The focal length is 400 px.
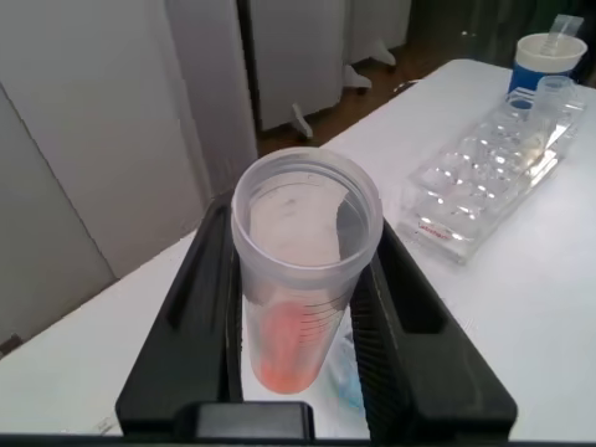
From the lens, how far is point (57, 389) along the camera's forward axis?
1.117 ft

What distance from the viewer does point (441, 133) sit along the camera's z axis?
591 millimetres

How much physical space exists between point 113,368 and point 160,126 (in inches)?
26.82

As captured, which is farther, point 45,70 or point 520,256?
point 45,70

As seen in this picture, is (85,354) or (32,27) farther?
(32,27)

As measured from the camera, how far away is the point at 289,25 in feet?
5.070

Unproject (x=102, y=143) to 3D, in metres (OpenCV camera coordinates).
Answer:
(-0.482, -0.198, 0.939)

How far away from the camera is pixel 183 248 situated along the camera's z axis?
0.453 m

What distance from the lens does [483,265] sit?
425 mm

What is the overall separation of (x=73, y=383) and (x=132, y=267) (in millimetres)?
990

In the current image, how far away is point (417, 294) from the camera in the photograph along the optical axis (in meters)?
0.090

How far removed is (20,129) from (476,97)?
0.979m

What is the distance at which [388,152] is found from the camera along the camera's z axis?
567 millimetres

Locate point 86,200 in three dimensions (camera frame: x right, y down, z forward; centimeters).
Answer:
(-59.7, -6.5, 107.0)

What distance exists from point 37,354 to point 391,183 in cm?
44.0

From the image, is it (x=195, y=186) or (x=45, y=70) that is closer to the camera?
(x=45, y=70)

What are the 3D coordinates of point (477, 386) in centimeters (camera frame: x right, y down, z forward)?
(3.0, 2.8, 7.2)

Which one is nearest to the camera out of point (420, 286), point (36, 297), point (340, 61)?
point (420, 286)

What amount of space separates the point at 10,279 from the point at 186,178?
58.7cm

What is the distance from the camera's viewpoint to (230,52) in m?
1.064

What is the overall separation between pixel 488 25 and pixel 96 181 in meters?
1.848

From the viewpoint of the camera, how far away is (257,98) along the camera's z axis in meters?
1.683

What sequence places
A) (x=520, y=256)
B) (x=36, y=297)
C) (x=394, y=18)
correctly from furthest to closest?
(x=394, y=18)
(x=36, y=297)
(x=520, y=256)
